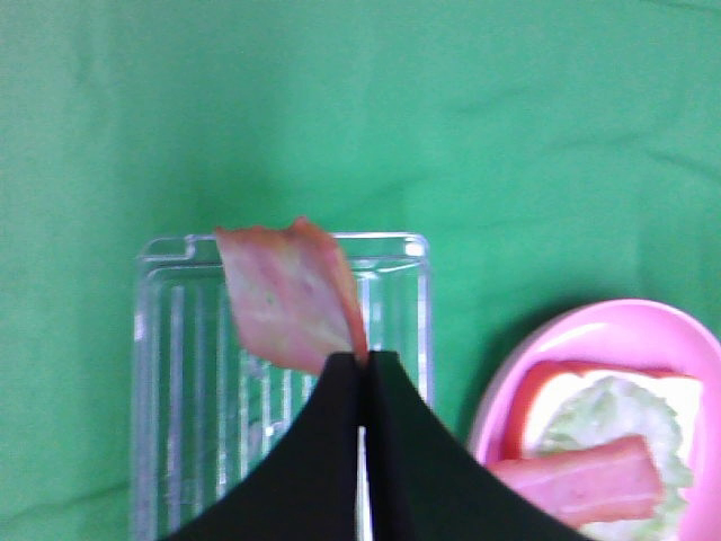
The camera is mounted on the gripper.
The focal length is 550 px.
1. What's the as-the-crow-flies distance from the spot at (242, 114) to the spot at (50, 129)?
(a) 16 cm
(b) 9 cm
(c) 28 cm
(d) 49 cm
b
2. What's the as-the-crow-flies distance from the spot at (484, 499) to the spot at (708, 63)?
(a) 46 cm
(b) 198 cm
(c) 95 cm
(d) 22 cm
a
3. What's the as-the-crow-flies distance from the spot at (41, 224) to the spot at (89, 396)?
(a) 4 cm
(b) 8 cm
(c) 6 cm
b
